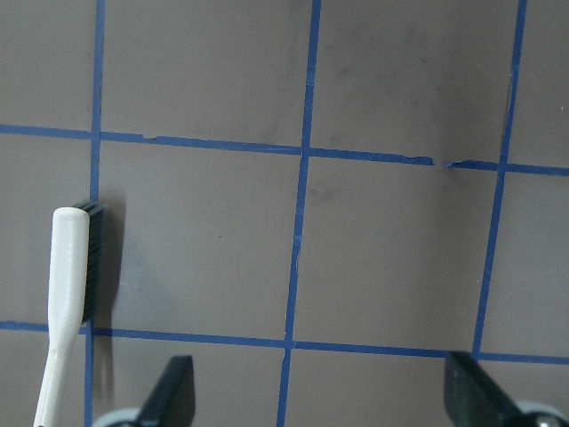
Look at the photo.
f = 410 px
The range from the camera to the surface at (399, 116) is 47.7 centimetres.
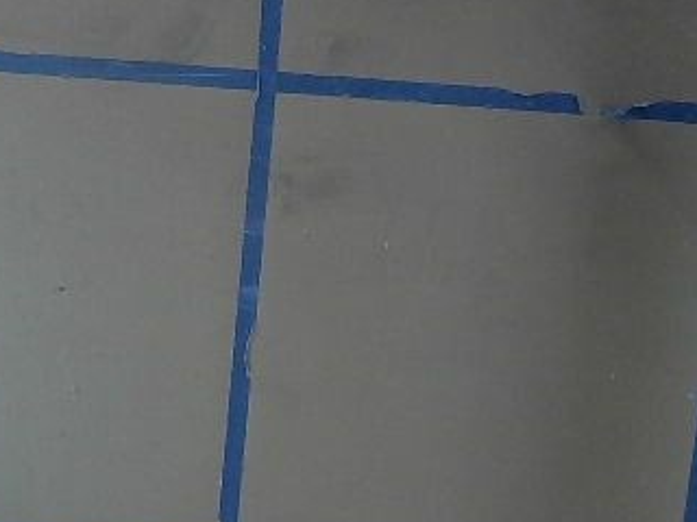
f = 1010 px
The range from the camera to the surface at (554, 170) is 50.3 centimetres.
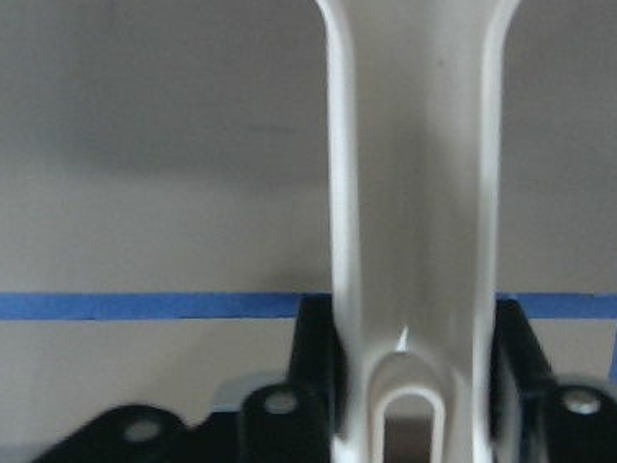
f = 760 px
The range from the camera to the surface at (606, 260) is 21.9 centimetres.
